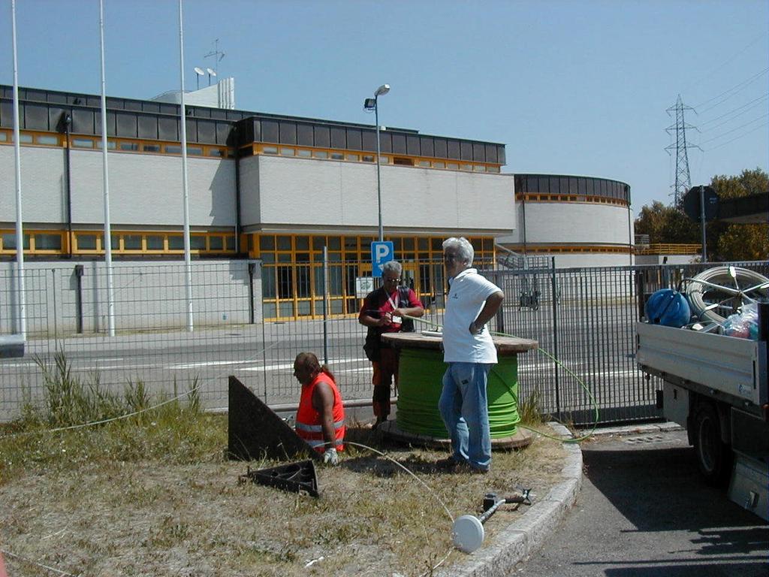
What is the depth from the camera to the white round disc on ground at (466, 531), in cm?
460.5
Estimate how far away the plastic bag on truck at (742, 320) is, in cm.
600.0
